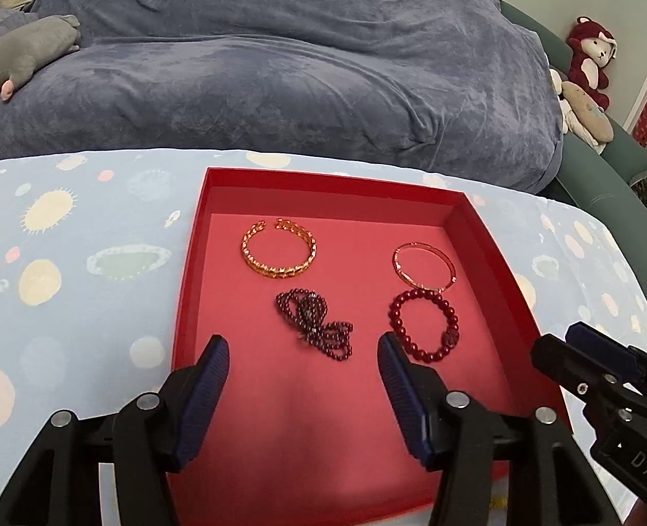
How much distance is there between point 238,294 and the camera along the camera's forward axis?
0.727 ft

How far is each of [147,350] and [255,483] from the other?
4.26 inches

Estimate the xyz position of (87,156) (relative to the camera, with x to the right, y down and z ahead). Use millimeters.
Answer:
(-278, -127, 286)

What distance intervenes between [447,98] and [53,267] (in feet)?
3.19

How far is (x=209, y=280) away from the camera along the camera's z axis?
0.730ft

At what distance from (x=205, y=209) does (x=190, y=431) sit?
18.8cm

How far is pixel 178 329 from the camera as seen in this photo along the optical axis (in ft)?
0.48

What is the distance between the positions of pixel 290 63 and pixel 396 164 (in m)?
0.40

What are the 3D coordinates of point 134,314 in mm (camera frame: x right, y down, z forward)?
(-131, 37, 192)

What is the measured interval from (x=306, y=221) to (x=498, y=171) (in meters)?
0.88

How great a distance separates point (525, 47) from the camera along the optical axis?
0.90 m

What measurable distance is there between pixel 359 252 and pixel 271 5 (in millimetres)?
1006

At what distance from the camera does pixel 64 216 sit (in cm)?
22.7

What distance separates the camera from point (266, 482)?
146 millimetres

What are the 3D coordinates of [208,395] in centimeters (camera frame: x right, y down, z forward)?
(-3.6, 4.3, 9.0)

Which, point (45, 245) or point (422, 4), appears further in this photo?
point (422, 4)

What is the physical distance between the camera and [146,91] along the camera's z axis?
0.57 metres

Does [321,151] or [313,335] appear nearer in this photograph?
[313,335]

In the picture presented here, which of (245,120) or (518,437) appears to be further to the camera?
(245,120)

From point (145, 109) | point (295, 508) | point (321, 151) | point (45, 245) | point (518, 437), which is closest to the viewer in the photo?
point (518, 437)

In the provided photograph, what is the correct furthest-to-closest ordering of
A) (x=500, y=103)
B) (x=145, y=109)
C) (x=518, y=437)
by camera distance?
(x=500, y=103), (x=145, y=109), (x=518, y=437)

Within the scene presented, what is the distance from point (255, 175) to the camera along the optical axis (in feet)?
0.80

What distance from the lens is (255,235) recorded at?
260 millimetres
